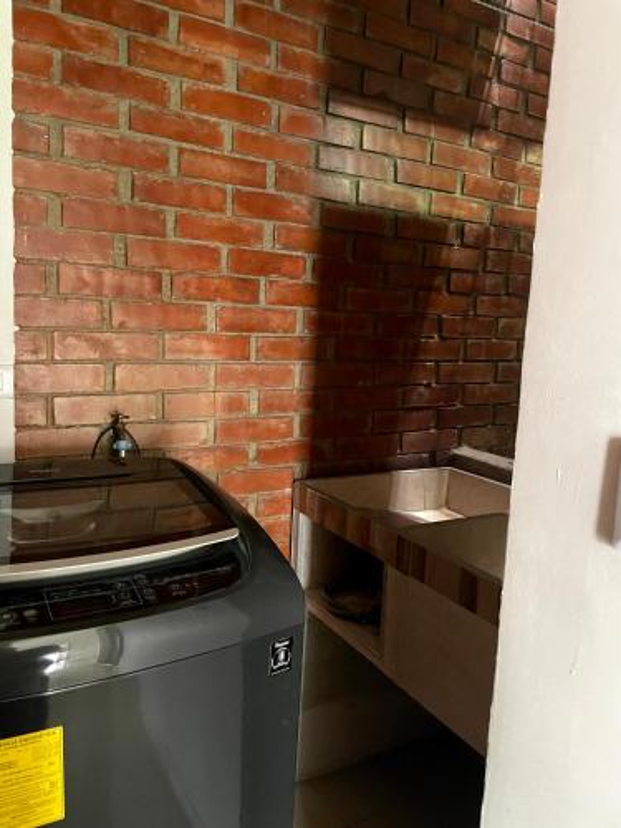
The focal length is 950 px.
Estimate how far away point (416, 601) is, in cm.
200.1
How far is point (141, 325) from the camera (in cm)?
210.1
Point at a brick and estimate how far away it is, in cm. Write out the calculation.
Location: (115, 80)
Opposite edges: (63, 67), (168, 95)
Size in pixels = √((168 - 63)² + (95 - 67)²) = 109 px
Physical size ≈ 22.6 cm
Distance = focal length · physical size / size in pixels = 950 · 22.6 / 109 = 197.0 cm
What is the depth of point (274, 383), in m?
2.302
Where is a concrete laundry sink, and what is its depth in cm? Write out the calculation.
Location: (419, 580)
Opposite edges: (363, 477), (486, 746)
Size in pixels = √((486 - 363)² + (746 - 477)²) = 296 px
Physical size ≈ 64.4 cm
Distance = focal length · physical size / size in pixels = 950 · 64.4 / 296 = 206.7 cm
